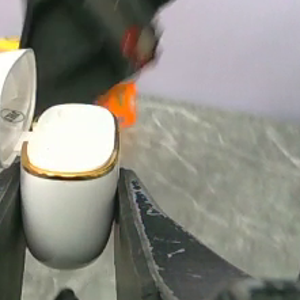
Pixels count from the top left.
For this photo, is the point at x=89, y=216 or the point at x=208, y=254 closer to the camera? Reply in plain English.
=> Between the point at x=89, y=216 and the point at x=208, y=254, the one more in the foreground is the point at x=208, y=254.
Please estimate how far the upright charging case seen at x=68, y=193 lies from the point at x=208, y=254. Round it. Reply in plain English.
=> Straight-line distance, the upright charging case seen at x=68, y=193 to the point at x=208, y=254: 4 centimeters.
The point at x=15, y=33 or the upright charging case seen at x=68, y=193: which one is nearer the camera? Reply in plain English.
=> Weighing the point at x=15, y=33 against the upright charging case seen at x=68, y=193 for camera distance, the nearer is the upright charging case seen at x=68, y=193.
